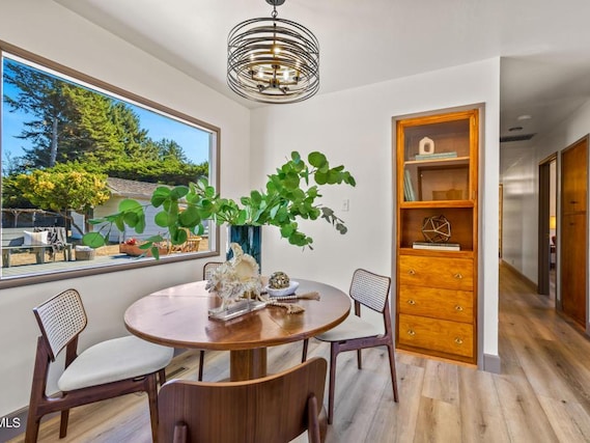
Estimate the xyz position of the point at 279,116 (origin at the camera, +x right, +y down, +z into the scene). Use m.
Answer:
(-0.16, -1.14, 3.28)

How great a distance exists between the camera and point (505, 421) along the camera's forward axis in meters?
1.66

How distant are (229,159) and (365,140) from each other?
141cm

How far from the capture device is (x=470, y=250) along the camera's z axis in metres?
2.46

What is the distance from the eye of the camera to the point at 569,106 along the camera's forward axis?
10.3 ft

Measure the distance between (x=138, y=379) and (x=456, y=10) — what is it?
102 inches

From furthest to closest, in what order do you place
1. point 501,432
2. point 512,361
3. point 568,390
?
point 512,361 > point 568,390 > point 501,432

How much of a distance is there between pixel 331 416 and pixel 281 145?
2499 mm

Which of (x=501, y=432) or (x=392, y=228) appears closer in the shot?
(x=501, y=432)

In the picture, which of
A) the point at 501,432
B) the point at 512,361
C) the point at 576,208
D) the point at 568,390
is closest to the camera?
the point at 501,432

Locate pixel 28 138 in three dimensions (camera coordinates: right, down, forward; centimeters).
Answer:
(-154, -48, 182)

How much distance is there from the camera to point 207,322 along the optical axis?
1.29 m

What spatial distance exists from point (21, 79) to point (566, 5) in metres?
3.13

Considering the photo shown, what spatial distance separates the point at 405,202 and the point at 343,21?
57.5 inches

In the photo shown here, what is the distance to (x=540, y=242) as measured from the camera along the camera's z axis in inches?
170

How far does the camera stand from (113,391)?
1.32 metres

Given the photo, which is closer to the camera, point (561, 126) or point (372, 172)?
point (372, 172)

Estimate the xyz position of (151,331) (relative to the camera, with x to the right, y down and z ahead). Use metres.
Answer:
(-0.54, 0.42, 1.17)

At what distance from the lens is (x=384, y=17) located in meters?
1.83

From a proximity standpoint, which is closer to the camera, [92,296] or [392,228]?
[92,296]

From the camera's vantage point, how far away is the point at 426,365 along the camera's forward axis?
2322 mm

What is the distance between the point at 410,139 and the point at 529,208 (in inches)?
147

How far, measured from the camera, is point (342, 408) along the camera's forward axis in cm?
183
